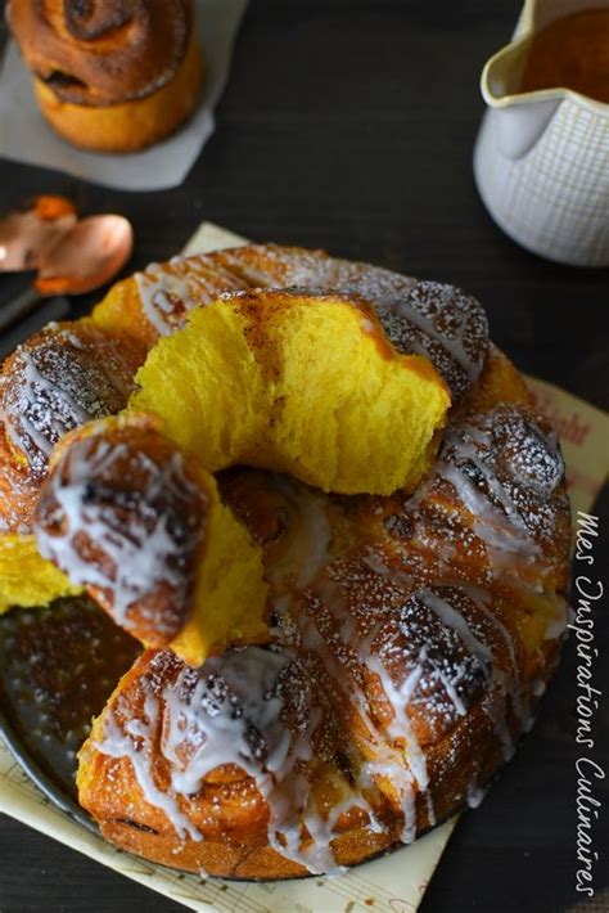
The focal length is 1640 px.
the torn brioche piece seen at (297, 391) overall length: 4.8 inches
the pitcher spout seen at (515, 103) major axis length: 1.9 inches
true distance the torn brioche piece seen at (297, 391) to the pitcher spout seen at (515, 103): 7.0 inches
